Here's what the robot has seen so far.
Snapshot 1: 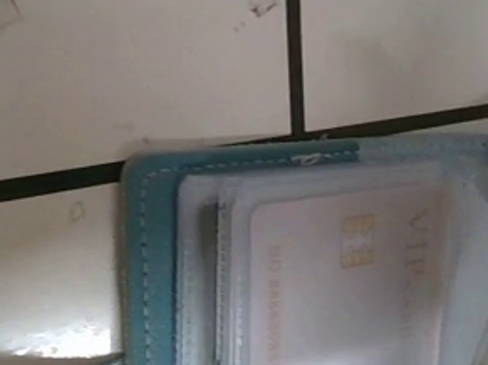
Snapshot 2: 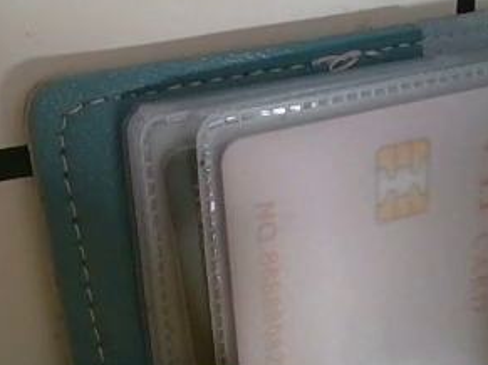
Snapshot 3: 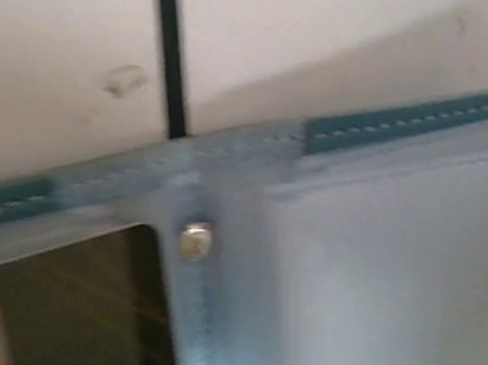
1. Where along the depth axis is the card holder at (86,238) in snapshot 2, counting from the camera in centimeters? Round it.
~8 centimeters
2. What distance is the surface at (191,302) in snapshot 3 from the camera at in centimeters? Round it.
~10 centimeters
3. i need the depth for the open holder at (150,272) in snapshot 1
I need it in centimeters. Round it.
~13 centimeters
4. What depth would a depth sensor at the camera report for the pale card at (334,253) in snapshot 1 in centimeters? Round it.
~15 centimeters
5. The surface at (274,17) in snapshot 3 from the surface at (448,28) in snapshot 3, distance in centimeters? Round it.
~4 centimeters
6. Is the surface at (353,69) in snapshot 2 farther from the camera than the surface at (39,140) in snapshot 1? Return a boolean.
false
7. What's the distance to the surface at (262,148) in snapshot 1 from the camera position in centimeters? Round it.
~14 centimeters
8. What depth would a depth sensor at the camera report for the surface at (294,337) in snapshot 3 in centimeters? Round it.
~10 centimeters
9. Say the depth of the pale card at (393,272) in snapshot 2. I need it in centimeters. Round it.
~10 centimeters
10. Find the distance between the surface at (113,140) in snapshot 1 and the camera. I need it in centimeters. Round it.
~12 centimeters
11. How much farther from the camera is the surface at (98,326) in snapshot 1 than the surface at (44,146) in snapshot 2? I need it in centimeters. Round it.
5 centimeters
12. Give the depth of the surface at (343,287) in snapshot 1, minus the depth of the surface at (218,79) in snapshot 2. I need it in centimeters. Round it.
7 centimeters
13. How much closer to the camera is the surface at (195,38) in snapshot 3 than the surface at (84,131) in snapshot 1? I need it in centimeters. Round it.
2 centimeters
